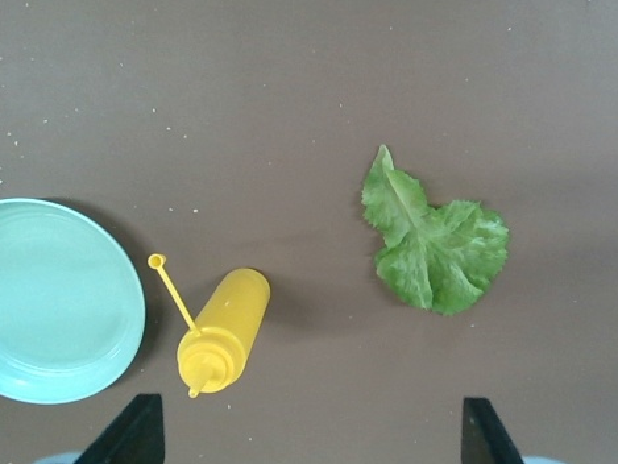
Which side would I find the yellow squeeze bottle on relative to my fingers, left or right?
Left, judging by the image.
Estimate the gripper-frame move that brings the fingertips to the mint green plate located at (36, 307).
Move 286 millimeters left, 57 millimeters down and 315 millimeters forward.
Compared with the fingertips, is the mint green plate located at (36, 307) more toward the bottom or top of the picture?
The mint green plate located at (36, 307) is nearer the top of the picture than the fingertips.
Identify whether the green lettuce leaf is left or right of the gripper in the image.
From what I can see, right.
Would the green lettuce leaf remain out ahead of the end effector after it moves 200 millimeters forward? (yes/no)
Yes.
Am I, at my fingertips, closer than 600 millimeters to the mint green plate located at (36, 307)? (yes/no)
Yes.
